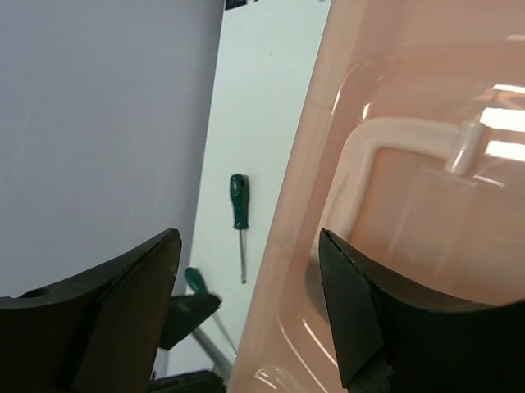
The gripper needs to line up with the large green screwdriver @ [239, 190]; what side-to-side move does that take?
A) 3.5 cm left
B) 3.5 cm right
A)
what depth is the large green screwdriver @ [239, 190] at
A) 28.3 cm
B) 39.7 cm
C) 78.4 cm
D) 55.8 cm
D)
